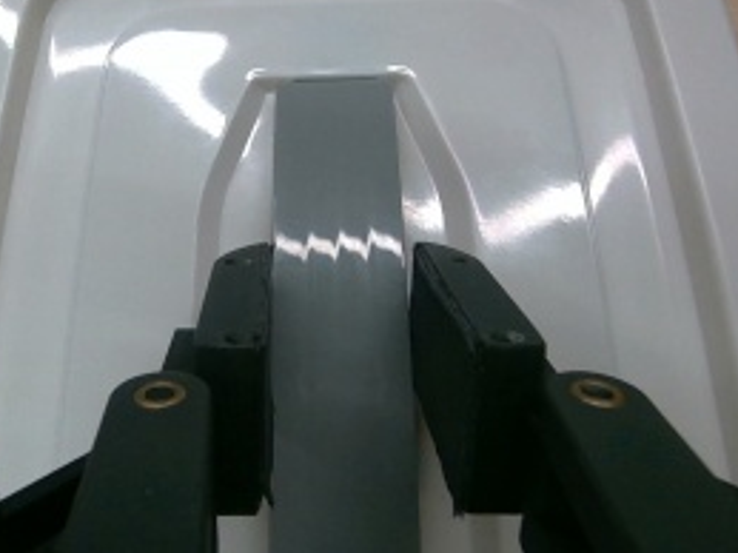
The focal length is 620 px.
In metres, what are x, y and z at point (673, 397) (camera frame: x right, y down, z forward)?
(0.065, 0.026, 0.143)

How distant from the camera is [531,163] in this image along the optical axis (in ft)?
0.576

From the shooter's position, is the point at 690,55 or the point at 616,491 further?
the point at 690,55

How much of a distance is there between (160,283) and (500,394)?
0.109 m

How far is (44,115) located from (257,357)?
0.471 feet

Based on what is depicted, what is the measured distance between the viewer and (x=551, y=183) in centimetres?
17.4

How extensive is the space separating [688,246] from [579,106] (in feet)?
0.162

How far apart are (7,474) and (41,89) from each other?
0.114 m

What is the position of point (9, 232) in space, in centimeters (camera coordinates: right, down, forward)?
(-10.1, -1.2, 16.2)

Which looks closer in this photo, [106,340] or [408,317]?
[408,317]

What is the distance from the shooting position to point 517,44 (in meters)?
0.188

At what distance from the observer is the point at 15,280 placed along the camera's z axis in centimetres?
15.8

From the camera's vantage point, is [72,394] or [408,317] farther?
[72,394]

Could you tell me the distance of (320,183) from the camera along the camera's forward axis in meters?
0.122

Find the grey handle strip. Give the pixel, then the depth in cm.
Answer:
[337,189], 12.1 cm

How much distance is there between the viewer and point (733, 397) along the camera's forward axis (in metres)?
0.135

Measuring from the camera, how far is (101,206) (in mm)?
167

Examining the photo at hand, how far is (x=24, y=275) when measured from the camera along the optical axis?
0.159 meters
